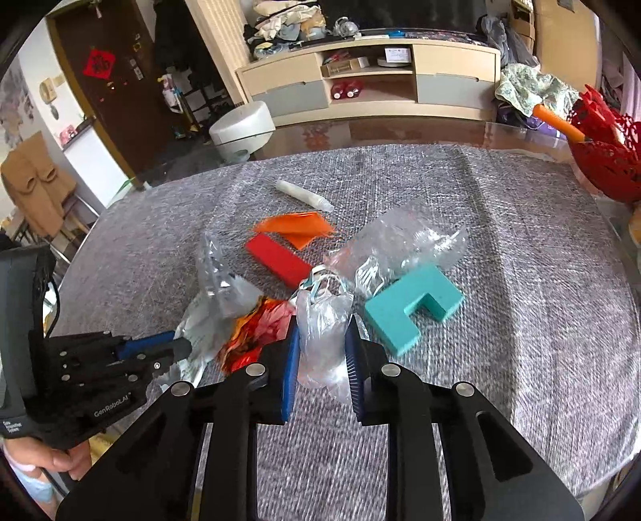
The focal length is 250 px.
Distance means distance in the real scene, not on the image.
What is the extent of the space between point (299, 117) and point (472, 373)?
1.556 meters

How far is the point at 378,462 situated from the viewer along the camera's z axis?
0.114 meters

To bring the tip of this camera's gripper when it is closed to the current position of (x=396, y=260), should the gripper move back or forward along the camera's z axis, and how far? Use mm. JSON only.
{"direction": "forward", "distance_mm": 39}

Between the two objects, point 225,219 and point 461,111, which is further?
point 461,111

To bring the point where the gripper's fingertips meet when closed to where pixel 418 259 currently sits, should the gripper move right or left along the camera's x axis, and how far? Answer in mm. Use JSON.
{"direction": "right", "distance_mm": 69}

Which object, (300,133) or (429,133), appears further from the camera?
(300,133)

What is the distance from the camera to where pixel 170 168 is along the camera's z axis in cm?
47.3

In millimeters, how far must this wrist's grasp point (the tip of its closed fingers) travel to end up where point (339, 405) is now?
59

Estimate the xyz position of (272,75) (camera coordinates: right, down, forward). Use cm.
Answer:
(-27.5, -109.1, 111.1)

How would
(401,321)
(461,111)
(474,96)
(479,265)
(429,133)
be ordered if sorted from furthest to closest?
(461,111), (474,96), (429,133), (479,265), (401,321)

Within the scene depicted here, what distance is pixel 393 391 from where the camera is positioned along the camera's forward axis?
0.226 feet

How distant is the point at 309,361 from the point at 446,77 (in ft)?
4.751

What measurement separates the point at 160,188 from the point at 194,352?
39.8 cm

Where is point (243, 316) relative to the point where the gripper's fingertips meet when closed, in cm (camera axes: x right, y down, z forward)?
(-5.5, 0.1, 3.8)

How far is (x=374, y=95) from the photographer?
1.189 m

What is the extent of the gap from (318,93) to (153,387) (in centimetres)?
149.9

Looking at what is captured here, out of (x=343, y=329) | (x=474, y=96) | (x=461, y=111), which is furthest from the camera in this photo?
(x=461, y=111)

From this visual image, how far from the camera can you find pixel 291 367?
0.084 meters

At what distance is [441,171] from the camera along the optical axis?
247 millimetres

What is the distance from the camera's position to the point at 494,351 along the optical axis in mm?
132

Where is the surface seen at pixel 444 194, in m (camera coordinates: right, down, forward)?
(0.129, -0.072, 0.225)

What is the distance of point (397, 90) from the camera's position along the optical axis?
3.886 ft

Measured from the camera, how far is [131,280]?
0.887 feet

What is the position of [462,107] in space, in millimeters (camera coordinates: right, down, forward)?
(792, -869, 995)

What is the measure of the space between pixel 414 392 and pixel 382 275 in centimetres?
10.8

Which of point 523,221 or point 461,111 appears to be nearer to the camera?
point 523,221

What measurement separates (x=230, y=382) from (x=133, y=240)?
39.3cm
